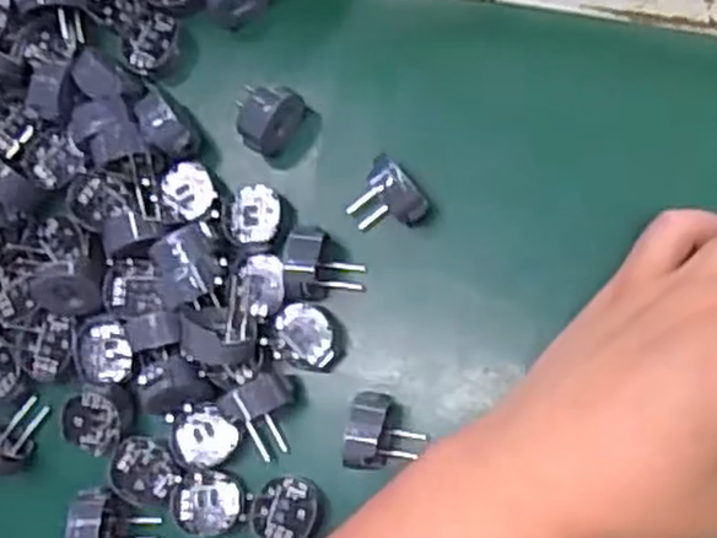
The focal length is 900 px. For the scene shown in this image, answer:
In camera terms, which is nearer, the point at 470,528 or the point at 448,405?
the point at 470,528

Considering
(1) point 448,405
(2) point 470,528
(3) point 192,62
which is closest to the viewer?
(2) point 470,528

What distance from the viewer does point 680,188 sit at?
1.196 feet

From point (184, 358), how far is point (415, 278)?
0.097 m

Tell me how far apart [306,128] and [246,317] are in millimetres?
87

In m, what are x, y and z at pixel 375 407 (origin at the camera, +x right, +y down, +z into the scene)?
(0.006, 0.053, 0.341)

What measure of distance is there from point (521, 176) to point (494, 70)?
0.150 ft

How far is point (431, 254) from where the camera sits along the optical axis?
36.9 centimetres

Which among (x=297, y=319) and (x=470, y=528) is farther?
(x=297, y=319)

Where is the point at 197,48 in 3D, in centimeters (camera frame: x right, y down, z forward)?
(-7.0, -9.6, 39.8)

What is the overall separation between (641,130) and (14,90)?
0.911 feet

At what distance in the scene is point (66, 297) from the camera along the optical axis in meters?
0.381

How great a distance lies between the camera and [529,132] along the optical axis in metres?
0.371

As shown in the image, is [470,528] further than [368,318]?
No

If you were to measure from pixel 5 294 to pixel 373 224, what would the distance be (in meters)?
0.160

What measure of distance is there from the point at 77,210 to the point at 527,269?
19.3 centimetres

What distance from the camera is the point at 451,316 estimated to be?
0.366 meters

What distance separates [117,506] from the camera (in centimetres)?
37.5

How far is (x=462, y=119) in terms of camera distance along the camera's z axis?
14.74 inches

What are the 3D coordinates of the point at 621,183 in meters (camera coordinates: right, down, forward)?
(0.110, -0.036, 0.369)

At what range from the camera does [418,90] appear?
1.243ft

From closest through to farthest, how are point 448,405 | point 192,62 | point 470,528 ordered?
point 470,528, point 448,405, point 192,62

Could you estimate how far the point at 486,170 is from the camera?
0.372 m
